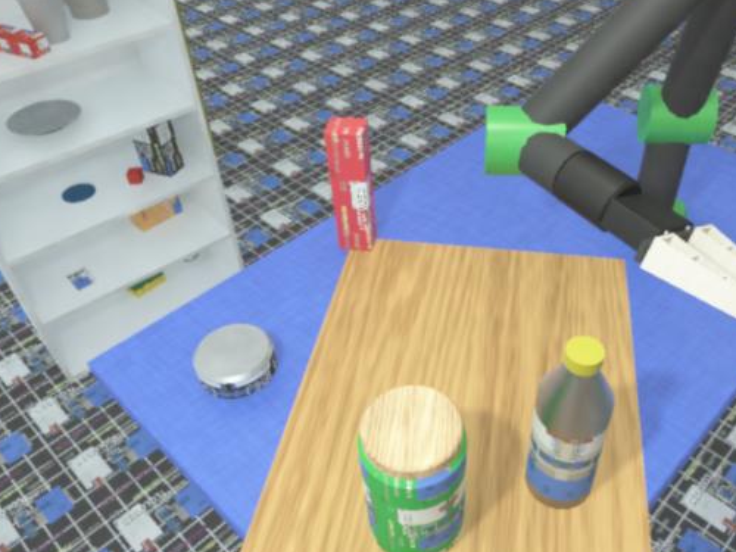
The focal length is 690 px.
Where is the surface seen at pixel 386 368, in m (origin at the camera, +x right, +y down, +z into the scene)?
(0.021, 0.103, 0.759)

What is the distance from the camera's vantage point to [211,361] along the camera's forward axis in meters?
0.742

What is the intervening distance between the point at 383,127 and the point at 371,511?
8.074 feet

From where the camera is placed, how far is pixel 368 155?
841 mm

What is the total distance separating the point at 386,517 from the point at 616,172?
354 mm

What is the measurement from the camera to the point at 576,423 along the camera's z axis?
53.0cm

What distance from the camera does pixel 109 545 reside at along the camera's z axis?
1600mm

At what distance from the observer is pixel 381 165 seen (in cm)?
267.5

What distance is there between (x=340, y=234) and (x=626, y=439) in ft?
1.421

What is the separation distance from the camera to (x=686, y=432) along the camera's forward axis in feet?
2.183

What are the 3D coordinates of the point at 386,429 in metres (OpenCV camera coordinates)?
(0.015, 0.117, 0.525)

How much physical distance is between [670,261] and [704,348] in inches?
10.78

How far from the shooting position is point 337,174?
83.6cm

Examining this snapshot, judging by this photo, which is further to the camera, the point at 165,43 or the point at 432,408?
the point at 165,43

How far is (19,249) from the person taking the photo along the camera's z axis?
1727mm

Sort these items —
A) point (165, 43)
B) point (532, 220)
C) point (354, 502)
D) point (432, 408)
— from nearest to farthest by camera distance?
1. point (432, 408)
2. point (354, 502)
3. point (532, 220)
4. point (165, 43)

